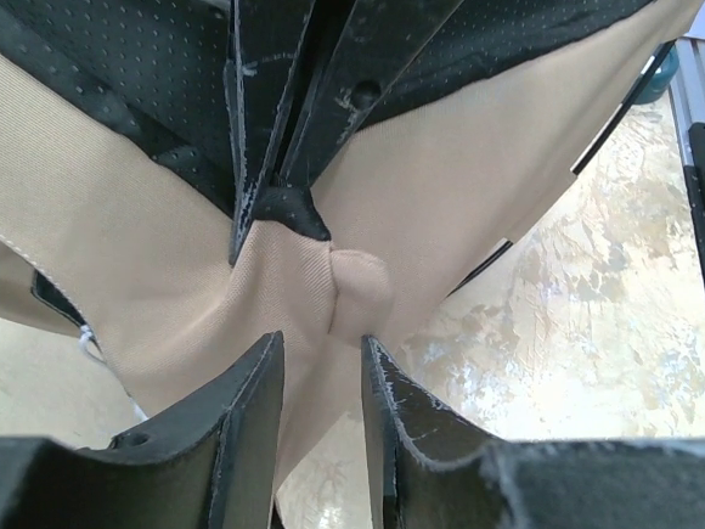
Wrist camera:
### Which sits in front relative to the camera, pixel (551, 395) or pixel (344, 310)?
pixel (344, 310)

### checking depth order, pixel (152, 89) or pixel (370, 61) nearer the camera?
pixel (370, 61)

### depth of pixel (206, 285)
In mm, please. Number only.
178

